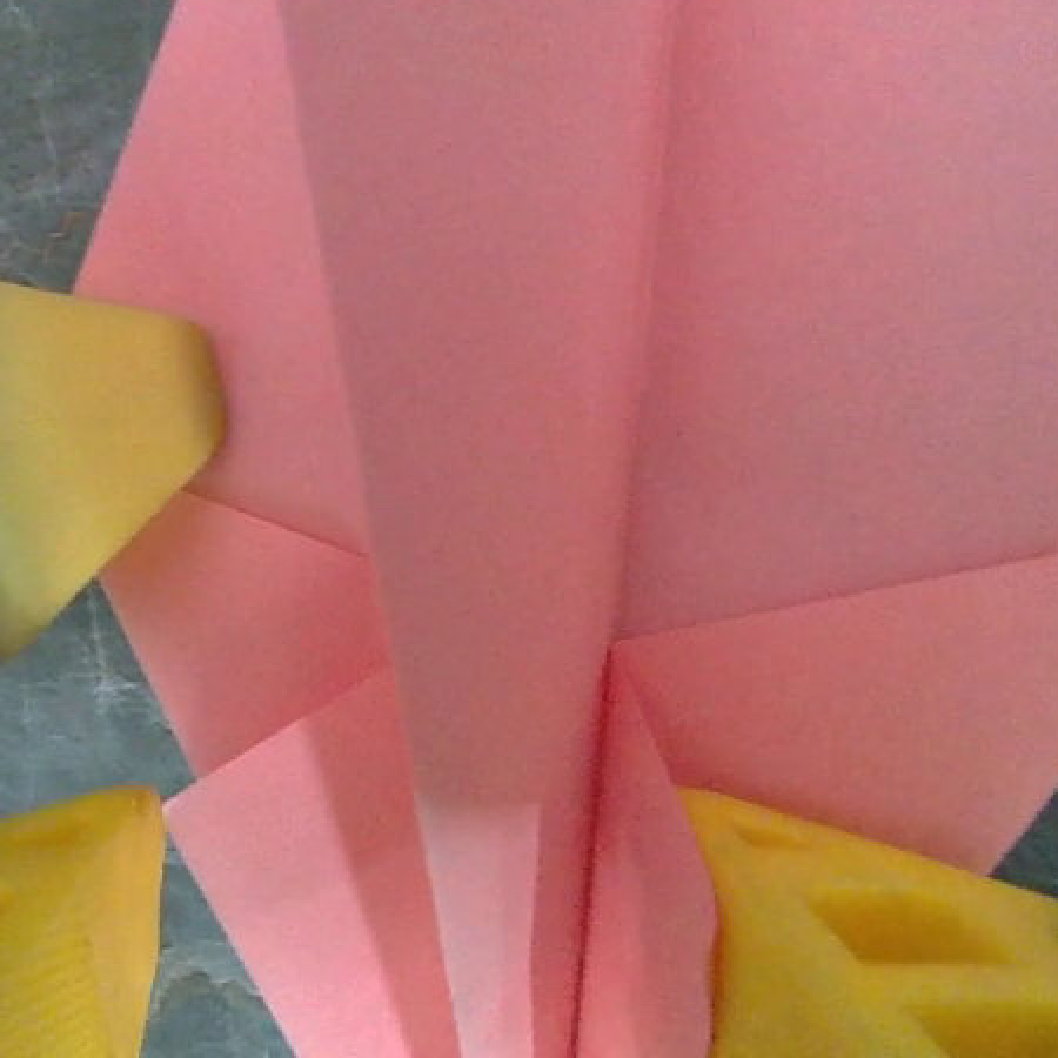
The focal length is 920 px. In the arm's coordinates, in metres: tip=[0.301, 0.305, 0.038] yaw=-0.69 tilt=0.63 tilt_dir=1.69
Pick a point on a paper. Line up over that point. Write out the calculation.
Paper: at (654, 288)
Going straight down, the gripper lands at: (455, 795)
Gap right in the image ~ 0.021 m
Gap up in the image ~ 0.056 m
Image right, in the arm's axes = (cos(yaw), sin(yaw)) = (cos(-0.69), sin(-0.69)) = (0.771, -0.637)
Image up, in the arm's axes = (-sin(yaw), cos(yaw)) = (0.637, 0.771)
Move = gap right * image right + gap up * image up = 0.021 * (0.771, -0.637) + 0.056 * (0.637, 0.771) = (0.052, 0.030) m
Goal = tip + move = (0.301, 0.305) + (0.052, 0.030) = (0.353, 0.335) m
Length of the move = sqrt(0.052**2 + 0.030**2) = 0.060 m
Lined up before the move (within 0.02 m)? 0.060 >= 0.02, so no
